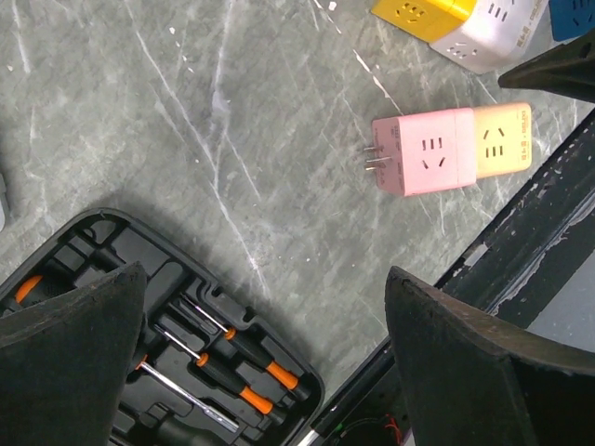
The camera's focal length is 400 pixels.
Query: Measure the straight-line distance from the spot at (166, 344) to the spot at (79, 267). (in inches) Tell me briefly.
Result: Approximately 3.4 inches.
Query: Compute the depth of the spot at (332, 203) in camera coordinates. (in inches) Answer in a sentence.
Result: It's about 13.8 inches away.
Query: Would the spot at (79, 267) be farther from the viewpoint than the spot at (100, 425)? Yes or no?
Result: yes
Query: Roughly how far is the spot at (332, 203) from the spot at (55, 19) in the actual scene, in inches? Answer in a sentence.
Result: They're about 9.6 inches apart.
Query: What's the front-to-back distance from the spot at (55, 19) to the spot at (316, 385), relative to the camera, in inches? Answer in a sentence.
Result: The spot at (316, 385) sits 3.1 inches further back.
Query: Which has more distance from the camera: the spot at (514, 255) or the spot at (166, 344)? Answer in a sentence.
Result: The spot at (514, 255), it's more distant.
